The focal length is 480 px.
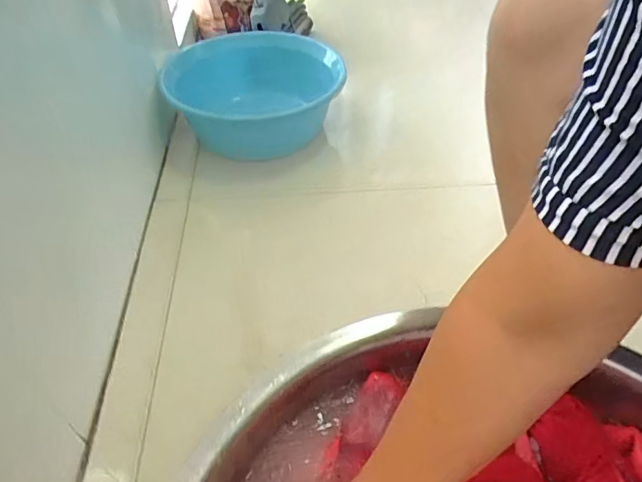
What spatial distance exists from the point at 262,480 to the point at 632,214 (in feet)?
1.21

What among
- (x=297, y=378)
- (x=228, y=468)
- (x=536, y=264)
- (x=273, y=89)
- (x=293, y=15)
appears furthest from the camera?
(x=293, y=15)

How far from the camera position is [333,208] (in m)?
0.86

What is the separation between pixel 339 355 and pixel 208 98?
817 millimetres

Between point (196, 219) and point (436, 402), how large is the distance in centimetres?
59.2

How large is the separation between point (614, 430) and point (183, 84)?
3.286ft

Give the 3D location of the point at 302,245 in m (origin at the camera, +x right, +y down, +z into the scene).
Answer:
(-0.032, 0.008, 0.850)

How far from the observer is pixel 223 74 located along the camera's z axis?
3.590 feet

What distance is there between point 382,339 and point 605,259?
28.6 cm

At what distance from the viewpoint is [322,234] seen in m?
0.86

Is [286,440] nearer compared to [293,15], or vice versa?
[286,440]

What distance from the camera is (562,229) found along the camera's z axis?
0.25 metres

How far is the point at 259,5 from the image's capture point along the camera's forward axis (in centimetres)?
114.9

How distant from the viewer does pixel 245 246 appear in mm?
827

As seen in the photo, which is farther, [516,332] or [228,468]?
[228,468]

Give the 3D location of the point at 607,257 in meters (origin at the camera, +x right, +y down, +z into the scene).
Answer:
(0.142, 0.008, 0.240)

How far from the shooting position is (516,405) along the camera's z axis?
11.93 inches

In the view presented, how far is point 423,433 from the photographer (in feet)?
1.10

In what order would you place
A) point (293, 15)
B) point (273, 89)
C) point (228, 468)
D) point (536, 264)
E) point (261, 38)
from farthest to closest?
point (293, 15) > point (273, 89) > point (261, 38) > point (228, 468) > point (536, 264)

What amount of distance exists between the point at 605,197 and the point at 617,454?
1.168ft

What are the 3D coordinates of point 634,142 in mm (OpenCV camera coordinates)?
(140, -44, 216)

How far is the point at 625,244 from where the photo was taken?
0.764 feet

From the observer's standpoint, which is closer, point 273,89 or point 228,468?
point 228,468
